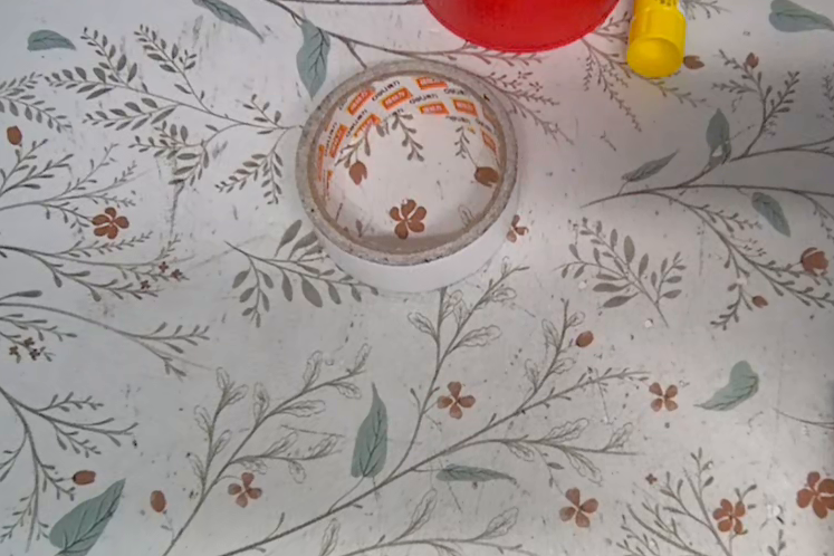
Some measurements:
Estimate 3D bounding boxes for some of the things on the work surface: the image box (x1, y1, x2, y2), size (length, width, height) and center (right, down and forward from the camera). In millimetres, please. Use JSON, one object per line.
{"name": "clear tape roll", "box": [296, 60, 519, 293], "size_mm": [96, 89, 24], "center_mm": [-3, -34, 327]}

